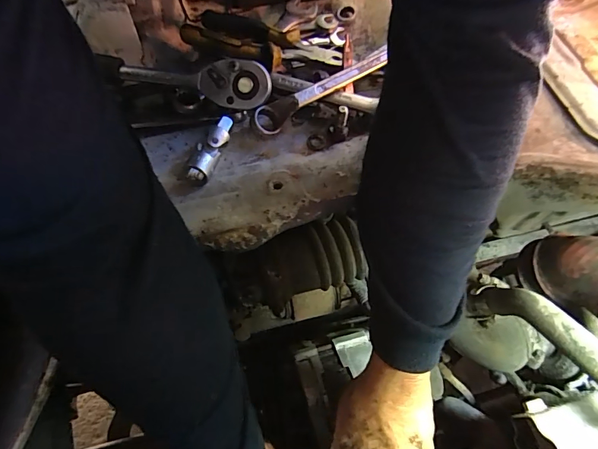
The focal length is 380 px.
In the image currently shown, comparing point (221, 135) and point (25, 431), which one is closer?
point (25, 431)

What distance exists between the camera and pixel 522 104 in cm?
24.8

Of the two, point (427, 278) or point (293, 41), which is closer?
point (427, 278)

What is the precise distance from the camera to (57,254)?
18.5 centimetres

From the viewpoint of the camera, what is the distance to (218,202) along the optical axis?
0.314 m

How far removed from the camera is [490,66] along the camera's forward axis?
0.778ft

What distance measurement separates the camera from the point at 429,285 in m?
0.280

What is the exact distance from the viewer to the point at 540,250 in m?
0.391

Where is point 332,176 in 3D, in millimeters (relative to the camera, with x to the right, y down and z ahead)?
(28, -41, 332)

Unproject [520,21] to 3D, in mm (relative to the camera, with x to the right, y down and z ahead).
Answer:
(125, -115, 225)

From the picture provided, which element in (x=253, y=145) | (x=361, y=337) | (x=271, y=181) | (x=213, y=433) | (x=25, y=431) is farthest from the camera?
(x=361, y=337)

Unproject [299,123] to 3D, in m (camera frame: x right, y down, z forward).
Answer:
(-0.001, -0.098, 0.373)

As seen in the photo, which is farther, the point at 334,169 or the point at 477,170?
the point at 334,169

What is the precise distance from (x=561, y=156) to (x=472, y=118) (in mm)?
151

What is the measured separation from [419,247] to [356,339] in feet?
0.697

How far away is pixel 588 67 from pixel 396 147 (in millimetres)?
246

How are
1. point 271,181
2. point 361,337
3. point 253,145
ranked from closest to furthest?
point 271,181, point 253,145, point 361,337

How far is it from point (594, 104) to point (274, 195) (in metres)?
0.294

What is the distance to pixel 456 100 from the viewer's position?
0.244m

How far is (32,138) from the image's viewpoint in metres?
0.155

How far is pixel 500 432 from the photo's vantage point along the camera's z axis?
46.4 cm

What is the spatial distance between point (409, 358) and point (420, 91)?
0.617 feet

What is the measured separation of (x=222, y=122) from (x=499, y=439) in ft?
1.498
